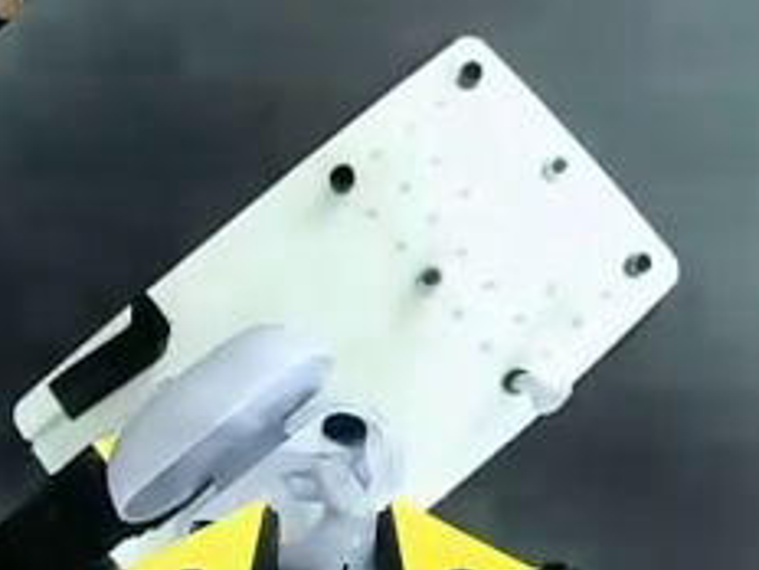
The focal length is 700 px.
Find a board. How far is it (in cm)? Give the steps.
Position in the image: (423, 237)
Endpoints: (241, 214), (461, 479)
Size in the image = sqrt((461 - 241)**2 + (479 - 214)**2) = 344 px
True size ~ 15.8 cm
Distance from the camera = focal length * true size / size in the image = 700 * 15.8 / 344 = 32.2 cm
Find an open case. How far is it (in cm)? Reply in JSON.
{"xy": [318, 483], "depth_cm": 11.7}
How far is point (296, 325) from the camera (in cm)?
31.1
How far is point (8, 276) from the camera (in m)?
0.327
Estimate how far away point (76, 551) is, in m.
0.135
